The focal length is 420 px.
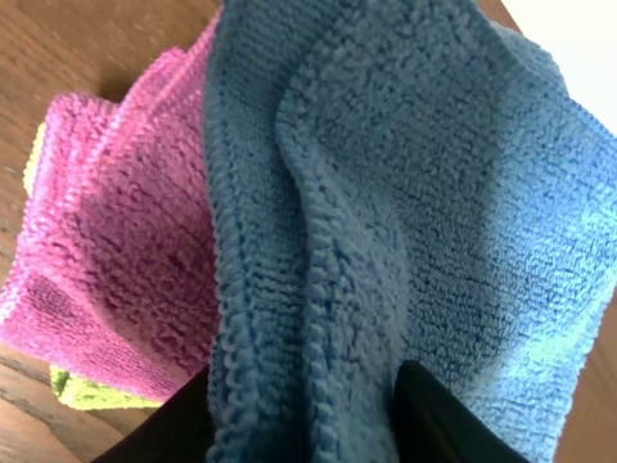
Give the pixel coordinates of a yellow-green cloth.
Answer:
(77, 385)

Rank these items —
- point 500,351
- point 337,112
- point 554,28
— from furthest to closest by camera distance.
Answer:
point 554,28, point 500,351, point 337,112

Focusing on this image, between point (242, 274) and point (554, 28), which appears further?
point (554, 28)

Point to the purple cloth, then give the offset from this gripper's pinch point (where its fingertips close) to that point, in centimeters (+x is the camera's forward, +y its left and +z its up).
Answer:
[117, 245], offset (1.3, 4.9, 3.0)

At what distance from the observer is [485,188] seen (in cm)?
11.5

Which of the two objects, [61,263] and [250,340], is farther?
[61,263]

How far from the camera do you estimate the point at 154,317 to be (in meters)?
0.11

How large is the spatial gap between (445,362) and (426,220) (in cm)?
3.8

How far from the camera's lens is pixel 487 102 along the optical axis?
0.11m

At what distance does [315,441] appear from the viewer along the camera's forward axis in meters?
0.06

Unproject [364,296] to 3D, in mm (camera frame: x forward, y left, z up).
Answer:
(78, -10, -12)

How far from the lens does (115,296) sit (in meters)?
0.11

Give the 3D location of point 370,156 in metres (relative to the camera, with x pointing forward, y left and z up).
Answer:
(0.101, -0.015, 0.018)

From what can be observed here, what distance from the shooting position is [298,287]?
7.5cm

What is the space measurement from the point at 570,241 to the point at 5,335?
17.6 centimetres

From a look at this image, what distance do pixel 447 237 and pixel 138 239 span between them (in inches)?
3.22

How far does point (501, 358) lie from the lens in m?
0.12

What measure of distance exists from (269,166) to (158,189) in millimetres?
38

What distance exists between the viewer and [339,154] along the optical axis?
97 mm
